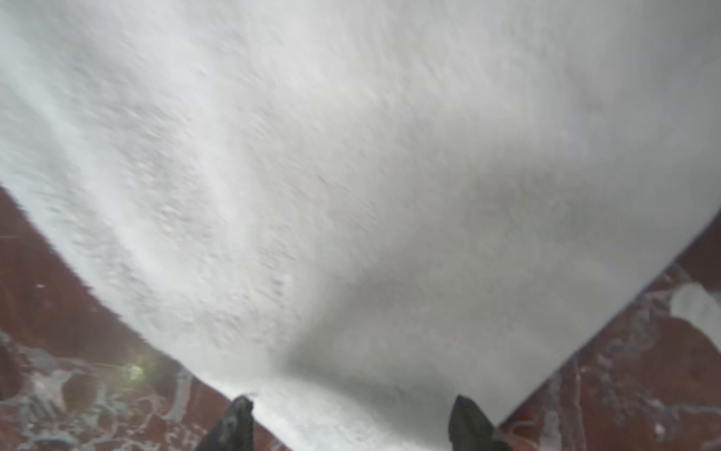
Which of pixel (537, 326) and pixel (70, 288) is at the greater distance from the camera?

pixel (70, 288)

Now determine: pixel (173, 387) or pixel (163, 69), which is farther from the camera?

pixel (173, 387)

Which has the larger depth value, pixel (516, 90) or pixel (74, 414)?

pixel (74, 414)

From the viewpoint of this shot, is pixel (614, 316) under 220 mm away? True or false?

true

